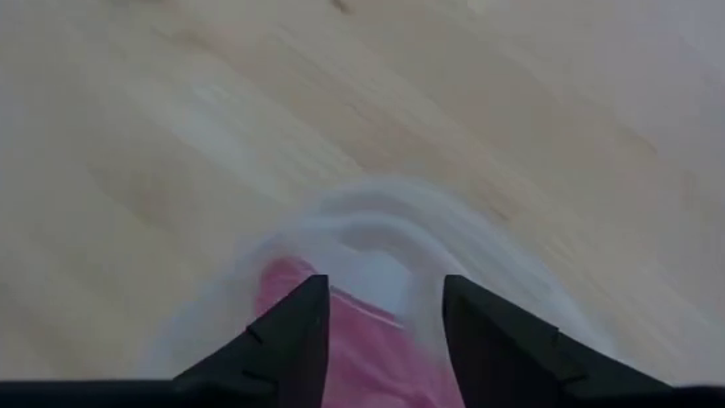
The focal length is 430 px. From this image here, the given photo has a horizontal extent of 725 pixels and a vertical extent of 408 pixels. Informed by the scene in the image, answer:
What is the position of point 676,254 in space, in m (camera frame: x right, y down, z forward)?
(0.138, 0.022, 0.193)

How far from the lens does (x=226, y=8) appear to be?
7.82 inches

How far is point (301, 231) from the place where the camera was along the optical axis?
7.78 inches

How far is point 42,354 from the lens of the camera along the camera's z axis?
0.20m

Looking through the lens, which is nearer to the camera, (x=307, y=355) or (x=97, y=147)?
(x=307, y=355)

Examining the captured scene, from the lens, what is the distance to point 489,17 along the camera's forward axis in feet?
0.64

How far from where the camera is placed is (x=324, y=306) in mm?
88

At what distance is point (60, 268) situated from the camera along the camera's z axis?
0.659 ft

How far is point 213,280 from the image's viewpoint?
0.652 ft

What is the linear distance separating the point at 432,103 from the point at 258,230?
0.322 feet

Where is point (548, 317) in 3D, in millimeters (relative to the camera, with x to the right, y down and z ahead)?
(83, 51, 195)

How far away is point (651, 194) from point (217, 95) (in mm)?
200

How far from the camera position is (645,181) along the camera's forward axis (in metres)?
0.19

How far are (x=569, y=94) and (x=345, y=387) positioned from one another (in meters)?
0.17

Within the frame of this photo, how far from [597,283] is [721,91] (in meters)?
0.10

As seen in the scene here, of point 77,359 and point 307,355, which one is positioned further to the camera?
point 77,359

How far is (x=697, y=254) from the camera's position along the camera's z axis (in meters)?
0.19

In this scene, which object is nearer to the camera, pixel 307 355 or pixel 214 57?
pixel 307 355

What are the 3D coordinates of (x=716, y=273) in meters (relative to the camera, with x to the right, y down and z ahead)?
(0.155, 0.031, 0.193)

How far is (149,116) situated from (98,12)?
0.06 metres

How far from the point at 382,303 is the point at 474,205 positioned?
0.200 ft
